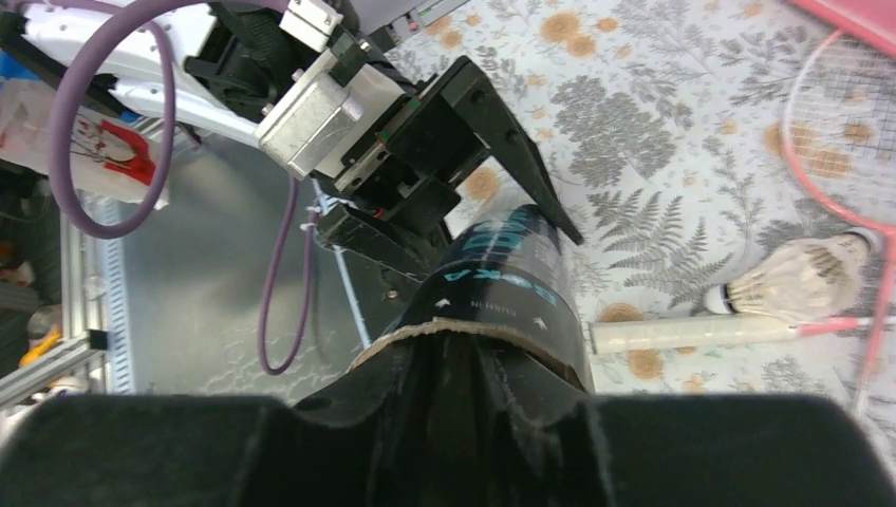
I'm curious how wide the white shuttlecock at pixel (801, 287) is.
0.062 meters
